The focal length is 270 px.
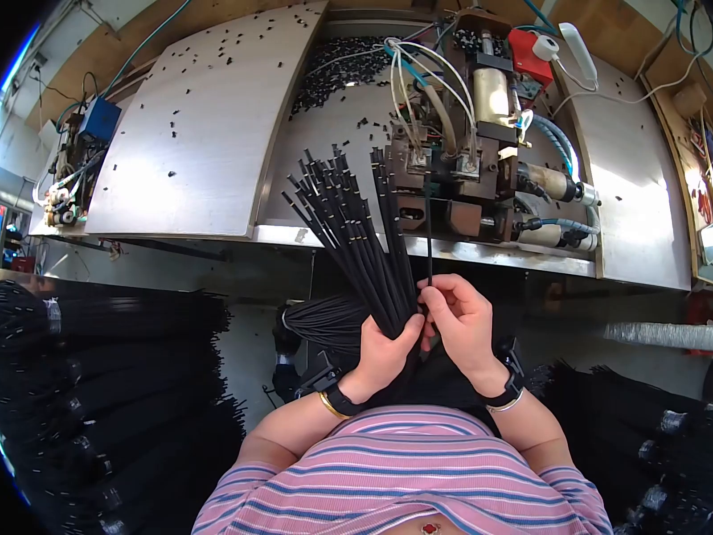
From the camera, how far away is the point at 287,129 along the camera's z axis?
48.2 cm

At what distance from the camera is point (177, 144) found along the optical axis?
38.2 cm

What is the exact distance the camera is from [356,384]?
32.0cm

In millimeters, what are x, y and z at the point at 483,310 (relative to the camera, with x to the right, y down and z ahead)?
(133, 45, 264)

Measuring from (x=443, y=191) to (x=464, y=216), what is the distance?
0.302ft

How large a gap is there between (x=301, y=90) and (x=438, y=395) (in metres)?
0.66

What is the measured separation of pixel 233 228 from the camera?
341 mm

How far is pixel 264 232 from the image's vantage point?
36.5 centimetres

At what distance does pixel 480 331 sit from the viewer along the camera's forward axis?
26.4cm

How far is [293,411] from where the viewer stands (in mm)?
346

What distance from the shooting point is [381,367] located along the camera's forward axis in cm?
30.3

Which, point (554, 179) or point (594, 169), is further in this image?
point (594, 169)

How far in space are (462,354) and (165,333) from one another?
24.80 inches

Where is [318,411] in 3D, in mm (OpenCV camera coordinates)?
(-58, 203, 347)

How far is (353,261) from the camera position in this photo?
0.25 m

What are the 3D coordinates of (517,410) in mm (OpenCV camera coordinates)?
(206, 187, 274)

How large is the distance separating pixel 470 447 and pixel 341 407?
0.17 metres

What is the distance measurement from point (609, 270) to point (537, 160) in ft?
0.85

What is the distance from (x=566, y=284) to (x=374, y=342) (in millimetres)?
900
